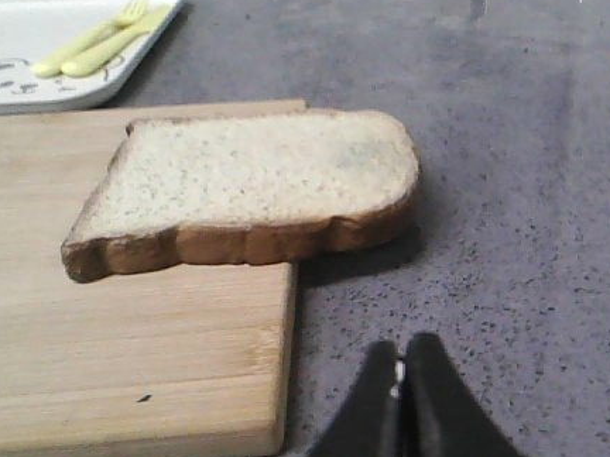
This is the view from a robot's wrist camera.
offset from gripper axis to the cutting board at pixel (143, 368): 3.4 in to the left, 2.4 in down
